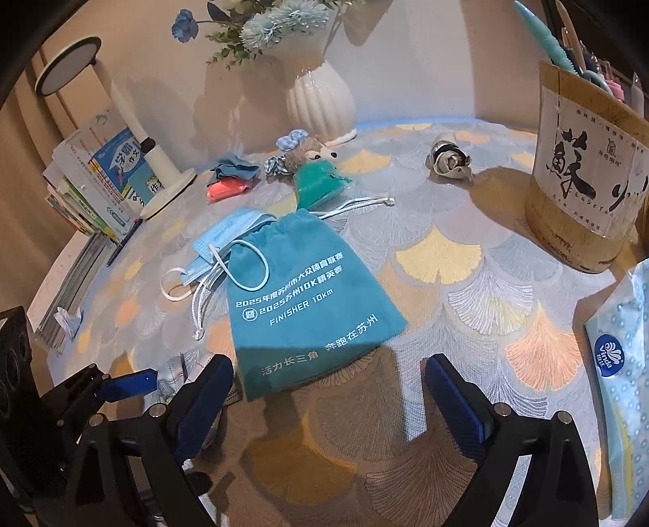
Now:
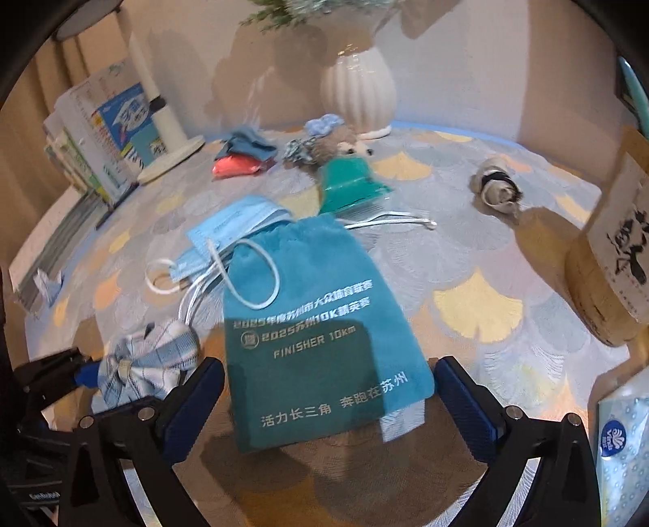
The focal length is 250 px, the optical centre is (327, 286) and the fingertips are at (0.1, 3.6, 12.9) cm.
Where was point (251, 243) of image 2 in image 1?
[244, 242]
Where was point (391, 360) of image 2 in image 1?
[364, 308]
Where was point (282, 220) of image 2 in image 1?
[267, 221]
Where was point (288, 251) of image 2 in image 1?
[274, 243]
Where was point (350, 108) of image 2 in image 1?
[315, 121]
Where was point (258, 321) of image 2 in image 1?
[256, 300]
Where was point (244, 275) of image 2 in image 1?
[241, 268]
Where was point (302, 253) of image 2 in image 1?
[285, 242]
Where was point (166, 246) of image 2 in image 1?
[176, 262]
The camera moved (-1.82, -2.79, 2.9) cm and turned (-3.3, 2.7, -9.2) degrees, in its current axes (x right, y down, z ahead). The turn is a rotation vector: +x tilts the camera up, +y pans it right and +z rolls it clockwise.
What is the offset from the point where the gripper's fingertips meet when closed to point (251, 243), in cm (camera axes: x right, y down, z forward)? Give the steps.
Match in image 1: (244, 242)
Lens distortion: small
With the camera's turn undone = (244, 242) rotated by (3.3, -2.7, 9.2) degrees = (239, 212)
Parallax in y = 212 − 243 = -31 px
Pixels from centre = 212 − 286 = -74 px
Depth = (focal length × move down − pixels from centre × move ahead) ÷ parallax = (250 × (-2.79) − (-74) × 2.9) ÷ (-31) = (-697.5 − (-214.6)) ÷ (-31) = -482.9 ÷ (-31) = 15.6 cm
Right of the camera ≈ -4.9 cm
Down from the camera ≈ -2.8 cm
From the fingertips = (right, down, depth) − fingertips = (-4.9, -2.8, 15.6) − (0.1, 3.6, 12.9) = (-5.0, -6.4, 2.7) cm
If I closed now, would that point be between the fingertips? no
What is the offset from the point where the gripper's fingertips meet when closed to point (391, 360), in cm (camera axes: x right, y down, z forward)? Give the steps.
Match in image 1: (364, 308)
Lens distortion: small
With the camera's turn undone = (364, 308) rotated by (3.3, -2.7, 9.2) degrees = (349, 298)
Parallax in y = 298 − 360 = -62 px
Pixels from centre = 298 − 286 = 12 px
Depth = (focal length × move down − pixels from centre × move ahead) ÷ parallax = (250 × (-2.79) − 12 × 2.9) ÷ (-62) = (-697.5 − 34.8) ÷ (-62) = -732.3 ÷ (-62) = 11.8 cm
Right of the camera ≈ 3.2 cm
Down from the camera ≈ 3.7 cm
From the fingertips = (right, down, depth) − fingertips = (3.2, 3.7, 11.8) − (0.1, 3.6, 12.9) = (3.1, 0.1, -1.1) cm
If I closed now, would that point be between the fingertips? maybe
